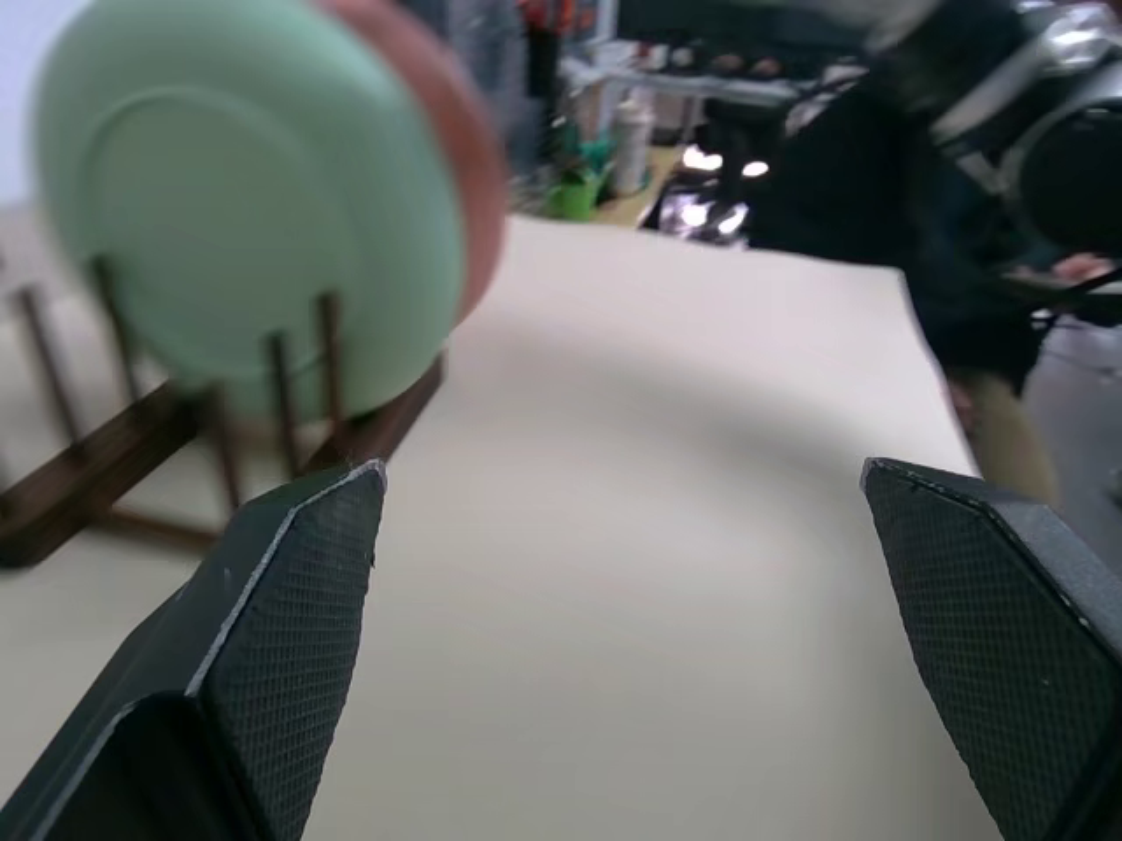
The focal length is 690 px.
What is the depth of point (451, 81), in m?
0.31
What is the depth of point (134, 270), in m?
0.30
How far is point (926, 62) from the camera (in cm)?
30.9
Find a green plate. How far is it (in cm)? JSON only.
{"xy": [251, 167], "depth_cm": 26.5}
